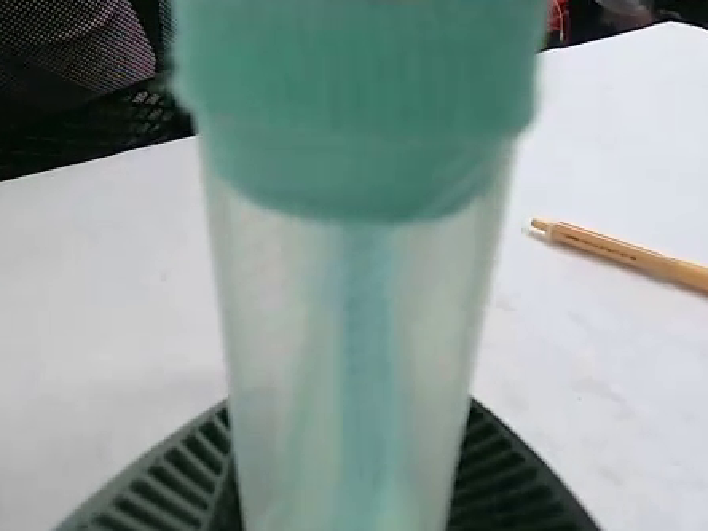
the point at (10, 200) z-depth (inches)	15.9
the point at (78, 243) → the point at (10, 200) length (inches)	2.5
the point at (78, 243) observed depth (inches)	14.7
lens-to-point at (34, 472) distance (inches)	10.2
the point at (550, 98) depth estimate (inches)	21.7
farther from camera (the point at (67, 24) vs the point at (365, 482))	point at (67, 24)
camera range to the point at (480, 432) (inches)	4.7
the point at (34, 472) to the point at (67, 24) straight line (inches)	18.7
